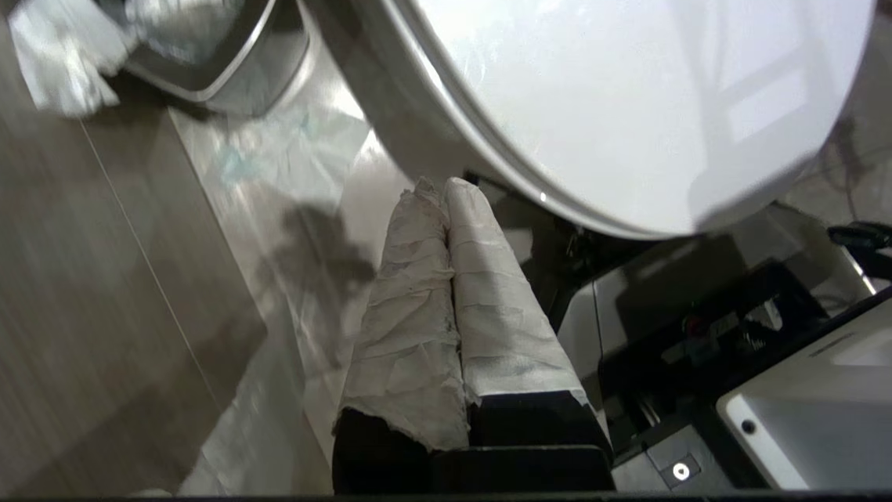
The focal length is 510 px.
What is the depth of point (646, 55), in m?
0.389
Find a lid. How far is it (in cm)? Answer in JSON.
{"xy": [634, 72], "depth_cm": 38.9}
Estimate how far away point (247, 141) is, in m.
0.822
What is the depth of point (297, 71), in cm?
82.5
